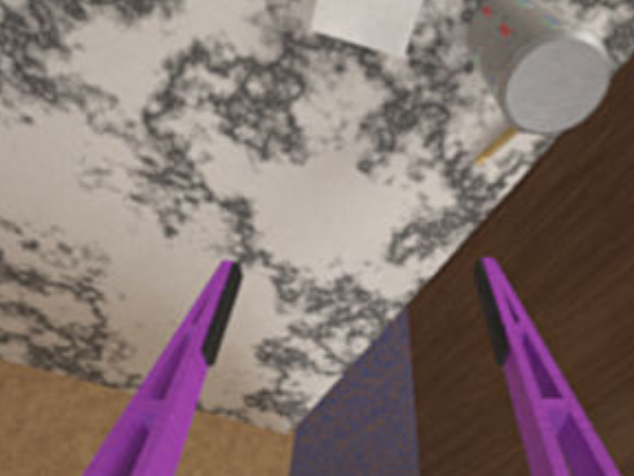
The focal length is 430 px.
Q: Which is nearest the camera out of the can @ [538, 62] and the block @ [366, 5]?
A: The can.
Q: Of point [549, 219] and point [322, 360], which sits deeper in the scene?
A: Point [549, 219].
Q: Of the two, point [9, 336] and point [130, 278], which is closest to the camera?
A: Point [130, 278].
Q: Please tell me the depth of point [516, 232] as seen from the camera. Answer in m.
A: About 0.843 m.
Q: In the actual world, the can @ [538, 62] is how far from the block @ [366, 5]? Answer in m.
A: About 0.135 m.
